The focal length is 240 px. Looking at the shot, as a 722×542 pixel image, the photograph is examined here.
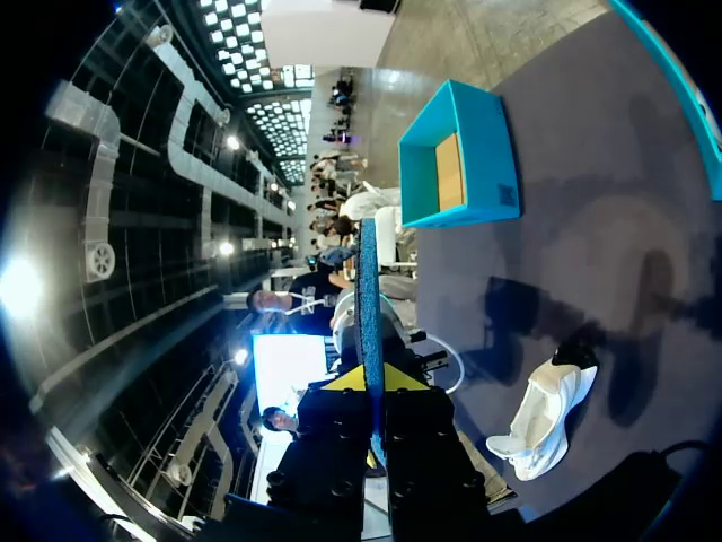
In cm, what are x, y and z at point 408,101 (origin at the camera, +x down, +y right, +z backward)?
(-243.8, 44.1, -260.0)

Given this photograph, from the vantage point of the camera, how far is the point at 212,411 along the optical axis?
3867mm

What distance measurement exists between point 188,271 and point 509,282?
20.005ft

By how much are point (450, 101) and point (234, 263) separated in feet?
23.661

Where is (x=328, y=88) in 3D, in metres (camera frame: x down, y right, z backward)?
(-5.751, -1.464, -5.435)

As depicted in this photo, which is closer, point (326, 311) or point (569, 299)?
point (569, 299)

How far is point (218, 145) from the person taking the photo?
185.43 inches

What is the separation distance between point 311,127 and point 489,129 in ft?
24.797

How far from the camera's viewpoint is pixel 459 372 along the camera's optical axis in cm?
66.8

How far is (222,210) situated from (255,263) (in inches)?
81.98

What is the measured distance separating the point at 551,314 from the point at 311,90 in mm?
7990

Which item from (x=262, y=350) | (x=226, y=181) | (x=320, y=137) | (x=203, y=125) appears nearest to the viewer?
(x=262, y=350)

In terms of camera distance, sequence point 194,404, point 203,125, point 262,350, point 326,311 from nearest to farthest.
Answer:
1. point 326,311
2. point 262,350
3. point 194,404
4. point 203,125

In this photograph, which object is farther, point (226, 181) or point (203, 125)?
point (226, 181)

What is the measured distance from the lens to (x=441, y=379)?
2.579 feet

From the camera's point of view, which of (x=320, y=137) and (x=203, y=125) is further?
(x=320, y=137)

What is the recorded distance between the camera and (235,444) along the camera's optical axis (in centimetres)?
406.0

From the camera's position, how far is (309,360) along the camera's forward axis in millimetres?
1878

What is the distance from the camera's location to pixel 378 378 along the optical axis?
0.087 m

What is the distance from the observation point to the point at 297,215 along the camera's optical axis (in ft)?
22.867

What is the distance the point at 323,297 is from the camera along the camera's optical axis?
1.636 metres

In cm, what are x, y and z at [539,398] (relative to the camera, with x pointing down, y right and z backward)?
(19.4, 26.2, -28.0)

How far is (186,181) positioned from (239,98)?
352.4 centimetres
